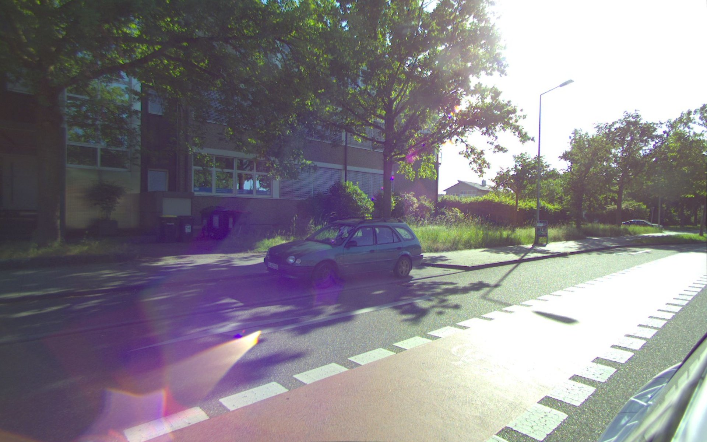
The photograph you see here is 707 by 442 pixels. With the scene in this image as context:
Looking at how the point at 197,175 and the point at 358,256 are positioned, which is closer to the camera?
the point at 358,256

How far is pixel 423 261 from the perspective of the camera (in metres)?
11.5

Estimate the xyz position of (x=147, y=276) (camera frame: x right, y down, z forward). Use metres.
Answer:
(-4.28, 1.21, 7.76)

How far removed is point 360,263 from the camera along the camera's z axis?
8.33 metres

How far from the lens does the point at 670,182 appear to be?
32.3 metres

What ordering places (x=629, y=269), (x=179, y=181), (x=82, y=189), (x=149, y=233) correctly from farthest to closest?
1. (x=179, y=181)
2. (x=82, y=189)
3. (x=149, y=233)
4. (x=629, y=269)

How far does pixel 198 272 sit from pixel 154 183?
1202cm

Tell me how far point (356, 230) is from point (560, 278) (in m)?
5.31

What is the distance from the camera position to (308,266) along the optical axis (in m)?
7.46

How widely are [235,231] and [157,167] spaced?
7730mm

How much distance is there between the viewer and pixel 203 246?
12.8 meters

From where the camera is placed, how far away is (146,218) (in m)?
17.2

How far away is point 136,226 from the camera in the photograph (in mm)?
17046

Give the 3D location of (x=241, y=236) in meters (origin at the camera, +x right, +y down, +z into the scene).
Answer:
(-4.17, 0.74, 14.23)

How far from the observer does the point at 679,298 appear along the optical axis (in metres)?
6.91

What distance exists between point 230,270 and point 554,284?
7587 millimetres

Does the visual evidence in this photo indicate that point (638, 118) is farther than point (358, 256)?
Yes

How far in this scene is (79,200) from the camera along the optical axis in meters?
15.6

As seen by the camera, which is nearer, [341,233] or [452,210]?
[341,233]

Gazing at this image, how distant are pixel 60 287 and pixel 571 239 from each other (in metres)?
24.6

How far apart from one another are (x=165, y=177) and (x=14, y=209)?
19.5 ft

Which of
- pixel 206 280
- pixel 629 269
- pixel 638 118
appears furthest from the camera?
pixel 638 118

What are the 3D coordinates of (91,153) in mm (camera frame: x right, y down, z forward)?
(-14232, -3348, 20206)
